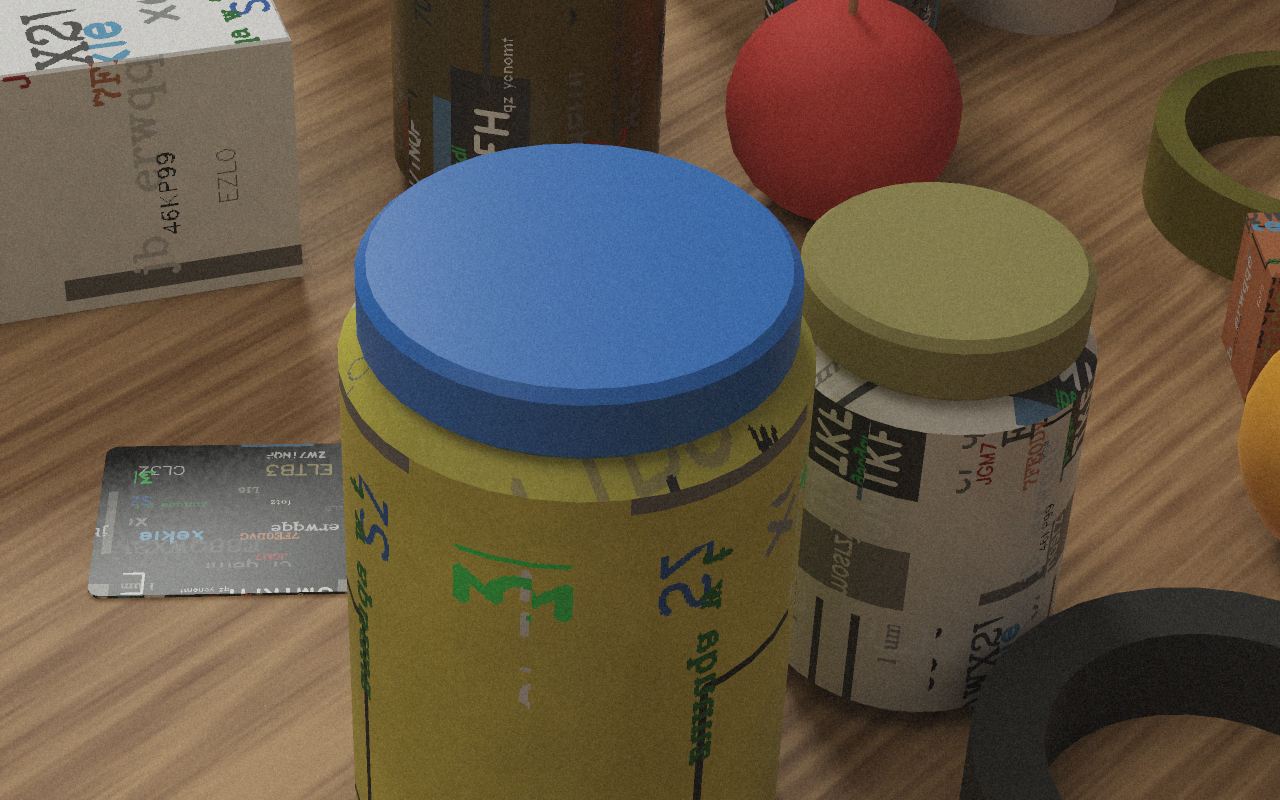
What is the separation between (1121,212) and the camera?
2.452ft

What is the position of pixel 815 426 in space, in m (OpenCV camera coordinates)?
(0.036, 0.005, 0.547)

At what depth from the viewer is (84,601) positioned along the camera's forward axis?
605 mm

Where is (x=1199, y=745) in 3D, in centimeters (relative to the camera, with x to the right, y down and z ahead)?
(12.1, 7.5, 58.2)

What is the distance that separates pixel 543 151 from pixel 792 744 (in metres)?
0.151

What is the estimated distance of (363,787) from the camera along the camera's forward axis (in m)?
0.534

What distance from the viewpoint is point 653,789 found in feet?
1.643

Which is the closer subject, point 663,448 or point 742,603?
point 663,448

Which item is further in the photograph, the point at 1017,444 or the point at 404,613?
the point at 1017,444

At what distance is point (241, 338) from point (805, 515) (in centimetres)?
18.9

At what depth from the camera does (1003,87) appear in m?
0.799

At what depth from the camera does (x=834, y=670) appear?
57.8 cm

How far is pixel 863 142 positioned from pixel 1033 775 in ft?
0.709

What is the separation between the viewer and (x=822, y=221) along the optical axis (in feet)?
1.819

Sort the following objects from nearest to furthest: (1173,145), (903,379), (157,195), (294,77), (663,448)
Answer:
1. (663,448)
2. (903,379)
3. (157,195)
4. (1173,145)
5. (294,77)

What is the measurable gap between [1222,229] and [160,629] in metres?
0.304

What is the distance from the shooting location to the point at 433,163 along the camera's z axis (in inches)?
28.42
